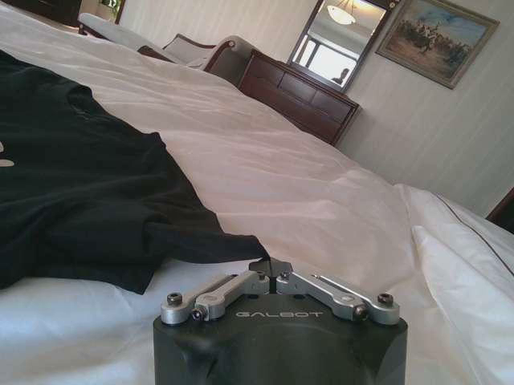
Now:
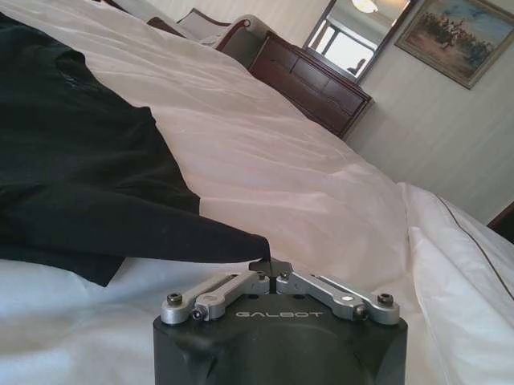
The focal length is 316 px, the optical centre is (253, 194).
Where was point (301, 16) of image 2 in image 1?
[283, 33]
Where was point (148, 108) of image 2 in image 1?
[157, 134]
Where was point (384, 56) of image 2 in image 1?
[366, 64]
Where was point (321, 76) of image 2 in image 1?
[308, 88]
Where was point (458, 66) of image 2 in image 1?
[438, 68]
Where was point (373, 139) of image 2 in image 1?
[365, 145]
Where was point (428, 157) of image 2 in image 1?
[420, 157]
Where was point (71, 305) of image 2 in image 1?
[121, 322]
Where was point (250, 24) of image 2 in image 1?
[235, 44]
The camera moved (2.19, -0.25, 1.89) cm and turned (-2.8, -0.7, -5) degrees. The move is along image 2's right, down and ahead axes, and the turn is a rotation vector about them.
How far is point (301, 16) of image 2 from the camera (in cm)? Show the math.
In image 1: (283, 33)
Lens distortion: small
Corrected for the turn = (283, 33) rotated by (2.8, 0.7, 5) degrees = (303, 16)
Parallax in x = 303 − 301 = 2 px, too small to triangulate
Depth ≈ 320.1 cm
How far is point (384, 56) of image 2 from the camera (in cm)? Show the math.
In image 1: (366, 64)
Lens distortion: small
Corrected for the turn = (366, 64) rotated by (2.8, 0.7, 5) degrees = (385, 56)
Parallax in x = 385 − 384 = 1 px, too small to triangulate
Depth ≈ 297.5 cm
